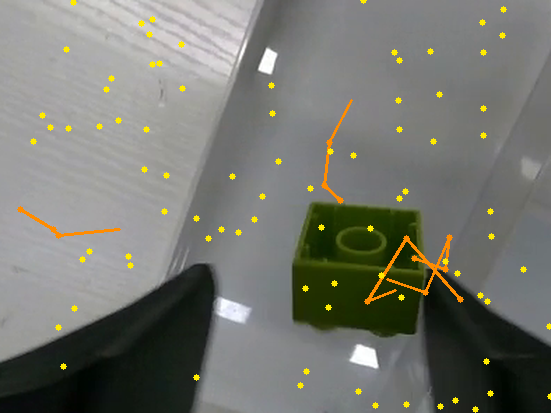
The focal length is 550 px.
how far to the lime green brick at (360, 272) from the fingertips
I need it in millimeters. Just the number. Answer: 20
